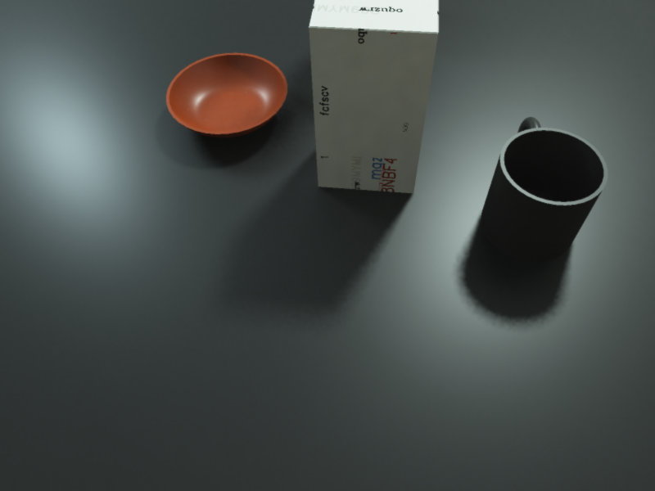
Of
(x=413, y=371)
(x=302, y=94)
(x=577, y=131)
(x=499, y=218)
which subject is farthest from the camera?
(x=302, y=94)

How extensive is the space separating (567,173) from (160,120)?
1.310 ft

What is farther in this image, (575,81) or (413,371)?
(575,81)

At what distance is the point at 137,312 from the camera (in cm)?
46.5

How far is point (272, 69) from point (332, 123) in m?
0.165

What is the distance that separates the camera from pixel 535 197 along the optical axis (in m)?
0.425

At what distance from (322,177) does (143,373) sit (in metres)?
0.228

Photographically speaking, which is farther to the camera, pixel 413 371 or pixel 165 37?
pixel 165 37

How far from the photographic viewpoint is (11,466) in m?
0.398

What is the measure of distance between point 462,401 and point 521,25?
46.9cm

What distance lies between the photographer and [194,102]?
0.597 meters

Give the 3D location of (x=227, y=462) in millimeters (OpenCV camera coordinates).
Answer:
(-70, 151, 396)

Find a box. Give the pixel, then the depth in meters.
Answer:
(371, 90), 0.435 meters

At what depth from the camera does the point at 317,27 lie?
396 mm

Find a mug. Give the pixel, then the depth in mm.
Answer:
(545, 177), 506 mm

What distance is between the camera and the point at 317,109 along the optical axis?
45.7 cm

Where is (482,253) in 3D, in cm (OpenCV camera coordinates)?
(13.3, 0.7, 48.9)

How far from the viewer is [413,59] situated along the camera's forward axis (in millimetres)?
408

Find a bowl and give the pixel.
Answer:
[227,94]

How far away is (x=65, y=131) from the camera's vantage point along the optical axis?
1.928 feet
